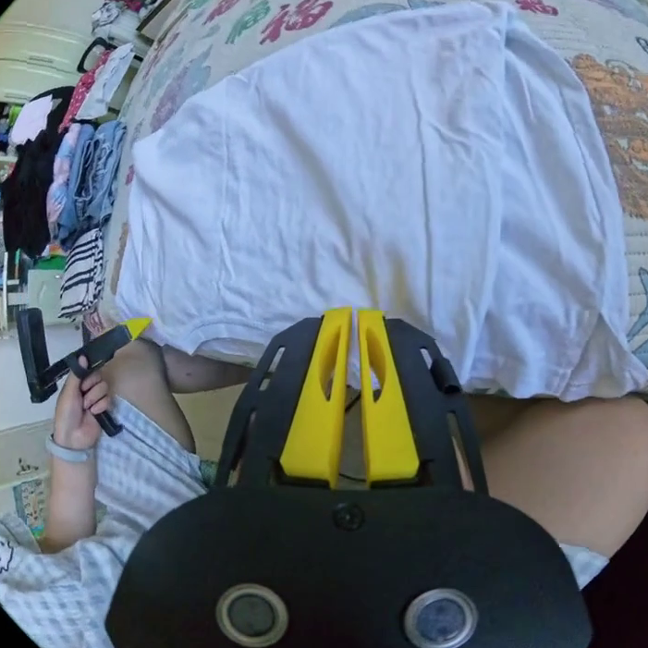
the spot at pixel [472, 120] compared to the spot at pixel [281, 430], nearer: spot at pixel [281, 430]
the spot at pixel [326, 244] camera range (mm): 161
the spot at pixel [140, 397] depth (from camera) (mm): 270
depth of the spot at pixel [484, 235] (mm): 114
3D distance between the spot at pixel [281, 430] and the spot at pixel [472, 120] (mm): 182
